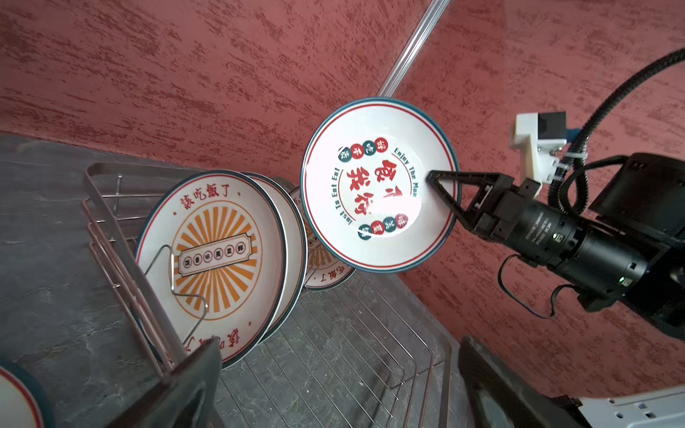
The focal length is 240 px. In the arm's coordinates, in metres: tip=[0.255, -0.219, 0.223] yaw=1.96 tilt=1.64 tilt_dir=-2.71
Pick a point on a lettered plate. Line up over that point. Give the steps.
Lettered plate: pixel (329, 272)
Going straight down, the gripper lands: below the picture
Gap right in the picture ~ 0.069 m
Gap up in the picture ~ 0.259 m
Picture right, in the arm's axes = (cos(yaw), sin(yaw)) = (cos(1.96), sin(1.96)) = (-0.379, 0.925)
Picture up, in the arm's axes = (-sin(yaw), cos(yaw)) = (-0.925, -0.379)
Move = gap right * picture right + gap up * picture up = 0.069 * (-0.379, 0.925) + 0.259 * (-0.925, -0.379) = (-0.266, -0.034) m
New position = tip + move = (0.255, -0.219) + (-0.266, -0.034) = (-0.011, -0.253) m
Distance to move = sqrt((-0.266)**2 + (-0.034)**2) = 0.268 m
Lined up before the move (within 0.02 m)? 0.268 >= 0.02, so no
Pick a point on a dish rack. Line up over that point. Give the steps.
Dish rack: pixel (353, 364)
Going straight down, the gripper lands: below the picture
Gap right in the picture ~ 0.163 m
Gap up in the picture ~ 0.196 m
Picture right, in the arm's axes = (cos(yaw), sin(yaw)) = (cos(1.96), sin(1.96)) = (-0.379, 0.925)
Picture up, in the arm's axes = (-sin(yaw), cos(yaw)) = (-0.925, -0.379)
Move = gap right * picture right + gap up * picture up = 0.163 * (-0.379, 0.925) + 0.196 * (-0.925, -0.379) = (-0.243, 0.076) m
New position = tip + move = (0.255, -0.219) + (-0.243, 0.076) = (0.012, -0.143) m
Distance to move = sqrt((-0.243)**2 + 0.076**2) = 0.255 m
Lined up before the move (within 0.02 m)? 0.255 >= 0.02, so no
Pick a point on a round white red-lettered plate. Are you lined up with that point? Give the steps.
Round white red-lettered plate: pixel (381, 220)
Going straight down, the gripper lands: below the picture
Gap right in the picture ~ 0.070 m
Gap up in the picture ~ 0.209 m
Picture right, in the arm's axes = (cos(yaw), sin(yaw)) = (cos(1.96), sin(1.96)) = (-0.379, 0.925)
Picture up, in the arm's axes = (-sin(yaw), cos(yaw)) = (-0.925, -0.379)
Move = gap right * picture right + gap up * picture up = 0.070 * (-0.379, 0.925) + 0.209 * (-0.925, -0.379) = (-0.220, -0.014) m
New position = tip + move = (0.255, -0.219) + (-0.220, -0.014) = (0.035, -0.233) m
Distance to move = sqrt((-0.220)**2 + (-0.014)**2) = 0.220 m
Lined up (within 0.02 m)? 0.220 >= 0.02, so no
